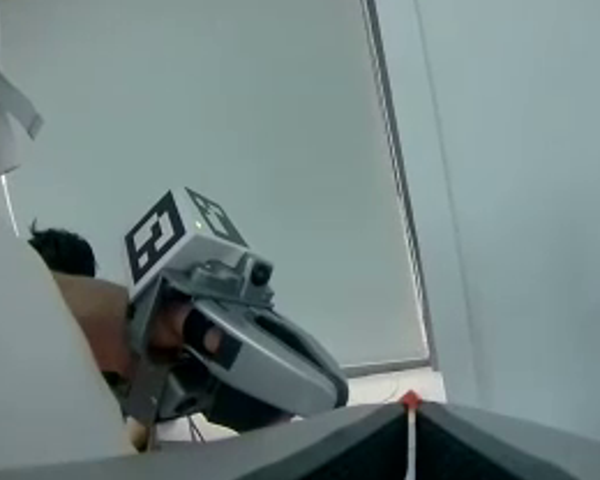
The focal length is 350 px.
1. Is the camera more than 90 inches away from the point at (305,280)? True or false?
False.
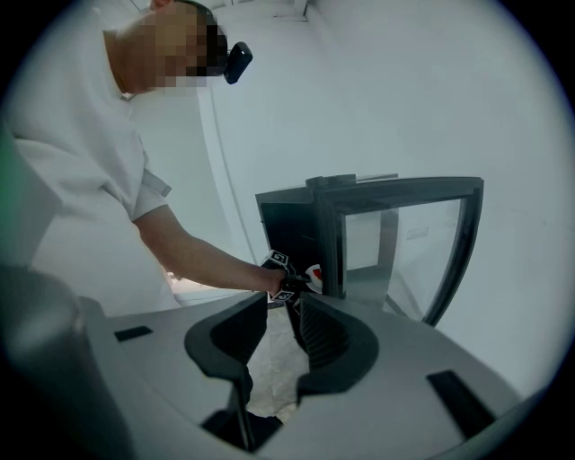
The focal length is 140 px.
2. Is the camera more than 73 inches away from the point at (319,171)? True or false?
False.
